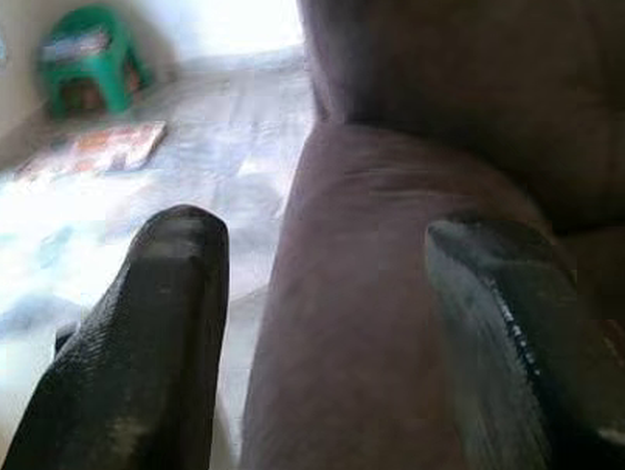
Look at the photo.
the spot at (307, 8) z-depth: 29.6 in.
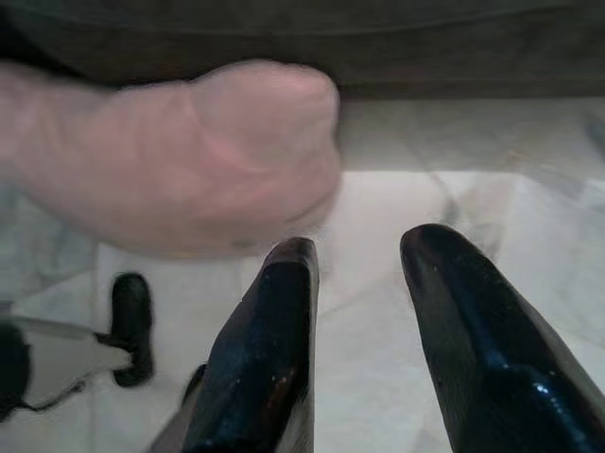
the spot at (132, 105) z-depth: 14.8 in.
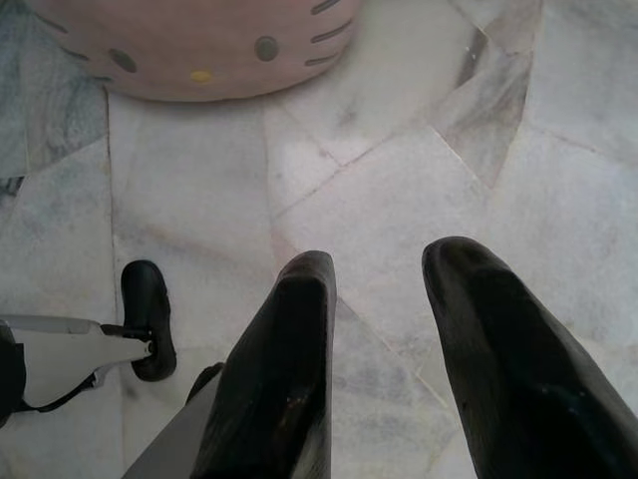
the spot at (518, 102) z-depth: 26.0 in.
